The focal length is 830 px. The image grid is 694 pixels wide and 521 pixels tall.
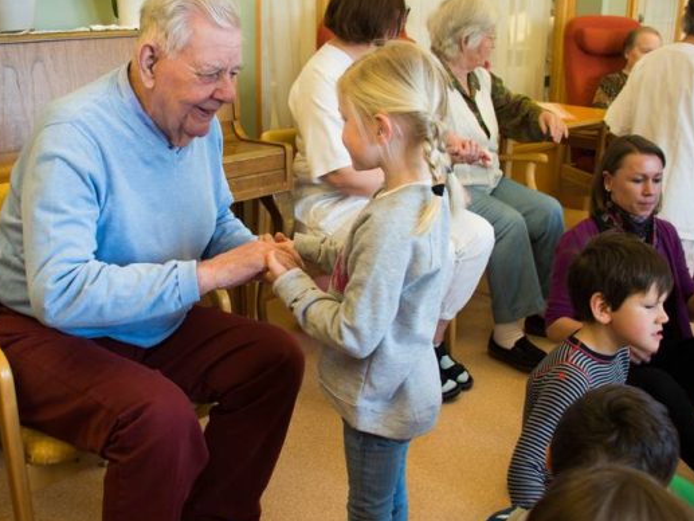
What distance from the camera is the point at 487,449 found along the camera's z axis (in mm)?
2320

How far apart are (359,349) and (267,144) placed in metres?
1.34

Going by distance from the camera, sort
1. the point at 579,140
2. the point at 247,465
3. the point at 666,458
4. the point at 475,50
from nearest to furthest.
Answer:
the point at 666,458 < the point at 247,465 < the point at 475,50 < the point at 579,140

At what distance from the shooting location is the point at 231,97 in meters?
1.55

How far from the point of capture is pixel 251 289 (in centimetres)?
260

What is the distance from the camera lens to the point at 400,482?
63.8 inches

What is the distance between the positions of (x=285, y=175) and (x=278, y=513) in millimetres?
1002

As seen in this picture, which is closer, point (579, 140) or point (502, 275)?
point (502, 275)

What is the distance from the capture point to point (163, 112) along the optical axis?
1540mm

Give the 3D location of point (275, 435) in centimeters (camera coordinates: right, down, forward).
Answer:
(-15, 36, 173)

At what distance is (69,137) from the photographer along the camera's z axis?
1436mm

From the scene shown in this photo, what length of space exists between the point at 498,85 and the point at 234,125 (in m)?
1.05

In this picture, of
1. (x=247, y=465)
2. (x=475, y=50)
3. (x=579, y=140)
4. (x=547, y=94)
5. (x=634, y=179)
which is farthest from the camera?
(x=547, y=94)

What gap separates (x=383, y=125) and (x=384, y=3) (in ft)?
3.98

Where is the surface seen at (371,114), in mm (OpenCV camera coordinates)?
(39, -237, 1366)

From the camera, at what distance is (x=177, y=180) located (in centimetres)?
164

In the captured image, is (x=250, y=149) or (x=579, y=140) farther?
(x=579, y=140)

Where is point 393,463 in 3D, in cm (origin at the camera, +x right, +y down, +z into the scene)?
(8, 37, 151)

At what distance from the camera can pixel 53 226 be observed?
139 centimetres

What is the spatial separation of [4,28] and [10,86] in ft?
0.68

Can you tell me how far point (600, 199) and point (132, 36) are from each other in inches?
56.1

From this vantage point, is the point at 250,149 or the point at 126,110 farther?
the point at 250,149

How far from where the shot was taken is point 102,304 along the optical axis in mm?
1400
